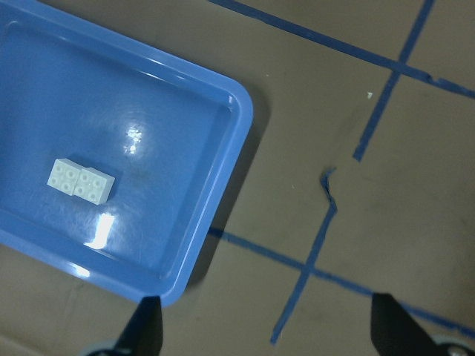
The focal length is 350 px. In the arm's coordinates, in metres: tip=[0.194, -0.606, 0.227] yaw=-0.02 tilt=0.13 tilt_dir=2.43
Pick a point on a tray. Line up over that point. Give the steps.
Tray: pixel (91, 96)
Where the gripper would land: (270, 222)
Gap right in the picture ≈ -0.202 m
Gap up in the picture ≈ 0.149 m
Picture right, in the arm's axes = (cos(yaw), sin(yaw)) = (cos(-0.02), sin(-0.02)) = (1.000, -0.020)
Picture up, in the arm's axes = (-sin(yaw), cos(yaw)) = (0.020, 1.000)
Move = gap right × picture right + gap up × picture up = -0.202 × (1.000, -0.020) + 0.149 × (0.020, 1.000) = (-0.199, 0.153) m
Target = tip + move = (0.194, -0.606) + (-0.199, 0.153) = (-0.005, -0.453) m
Length of the move = √((-0.199)² + 0.153²) = 0.251 m
Lined up already (within 0.02 m)? 0.251 ≥ 0.02, so no
